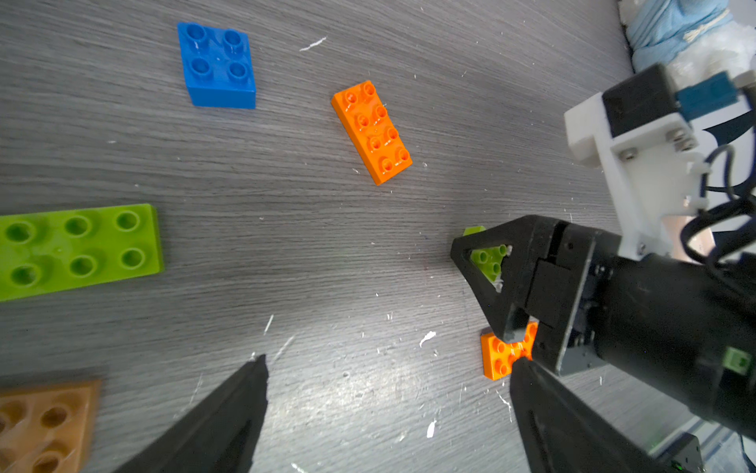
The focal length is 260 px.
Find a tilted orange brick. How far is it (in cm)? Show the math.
Pixel: (373, 131)
Endpoints: (352, 142), (391, 121)
Size in the image = sqrt((391 - 352)**2 + (142 - 121)**2) = 44 px
Actual size ~ 3.3 cm
Depth = focal length * actual size / size in the image = 260 * 3.3 / 44 = 19.5 cm
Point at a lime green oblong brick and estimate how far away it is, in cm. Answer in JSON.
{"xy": [77, 249], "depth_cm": 11.2}
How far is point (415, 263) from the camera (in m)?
0.201
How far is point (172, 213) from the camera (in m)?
0.136
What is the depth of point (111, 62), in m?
0.132
